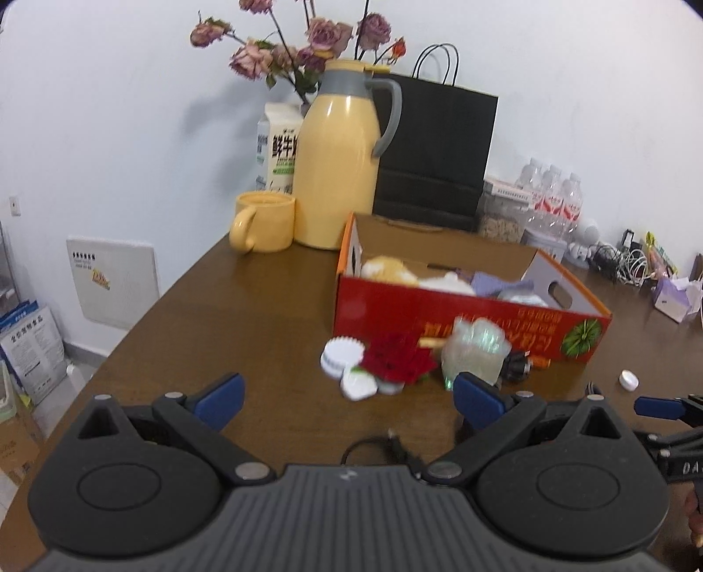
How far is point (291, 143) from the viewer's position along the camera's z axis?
53.7 cm

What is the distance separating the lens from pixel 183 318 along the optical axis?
0.319 meters

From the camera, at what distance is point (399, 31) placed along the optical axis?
1.806 feet

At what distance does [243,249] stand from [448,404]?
343 mm

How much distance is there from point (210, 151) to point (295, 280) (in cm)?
51.1

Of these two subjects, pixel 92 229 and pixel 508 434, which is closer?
pixel 508 434

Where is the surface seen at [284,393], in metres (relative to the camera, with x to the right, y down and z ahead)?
(-0.052, 0.080, 0.253)

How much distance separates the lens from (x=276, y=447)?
206 millimetres

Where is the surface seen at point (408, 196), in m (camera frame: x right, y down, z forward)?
(0.118, -0.195, 0.628)

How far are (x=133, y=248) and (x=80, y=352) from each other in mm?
682

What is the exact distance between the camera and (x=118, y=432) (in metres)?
0.065

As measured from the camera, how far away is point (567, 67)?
532 mm

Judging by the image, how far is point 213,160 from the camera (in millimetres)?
714

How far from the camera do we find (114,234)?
81.3 cm

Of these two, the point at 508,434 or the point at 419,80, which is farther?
the point at 419,80

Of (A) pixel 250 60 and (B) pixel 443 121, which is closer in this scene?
(A) pixel 250 60

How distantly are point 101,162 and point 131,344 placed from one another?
0.808 metres
